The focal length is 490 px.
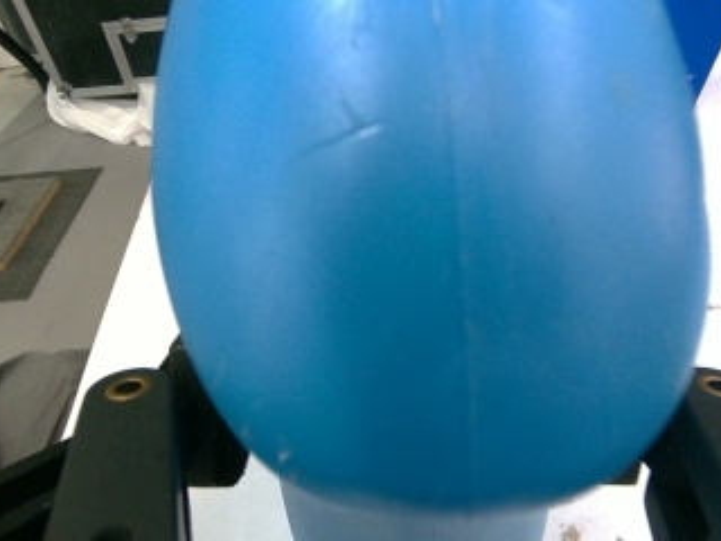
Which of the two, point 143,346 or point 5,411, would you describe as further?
point 5,411

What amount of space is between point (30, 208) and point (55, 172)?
23.8cm

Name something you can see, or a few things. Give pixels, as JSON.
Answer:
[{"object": "bottle", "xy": [431, 246]}]

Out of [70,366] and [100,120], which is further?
[100,120]

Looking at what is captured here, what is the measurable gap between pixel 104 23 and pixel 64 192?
0.628 m

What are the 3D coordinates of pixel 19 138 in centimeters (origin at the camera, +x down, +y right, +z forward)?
(-49.9, -129.4, 181.5)

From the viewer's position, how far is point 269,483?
178mm

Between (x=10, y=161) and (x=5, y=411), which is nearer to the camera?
(x=5, y=411)

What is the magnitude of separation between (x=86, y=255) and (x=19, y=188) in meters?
0.468

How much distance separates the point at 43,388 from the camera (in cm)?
34.9

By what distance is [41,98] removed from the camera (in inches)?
81.68

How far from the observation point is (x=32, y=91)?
84.08 inches

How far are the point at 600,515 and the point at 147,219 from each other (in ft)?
0.911

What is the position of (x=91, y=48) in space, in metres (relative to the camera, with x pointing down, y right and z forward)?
(-0.797, -0.967, 1.726)

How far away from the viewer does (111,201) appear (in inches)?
58.11

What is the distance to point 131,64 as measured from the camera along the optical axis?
176.1 centimetres

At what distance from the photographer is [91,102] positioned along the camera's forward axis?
1.798m

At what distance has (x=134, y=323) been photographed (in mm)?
239
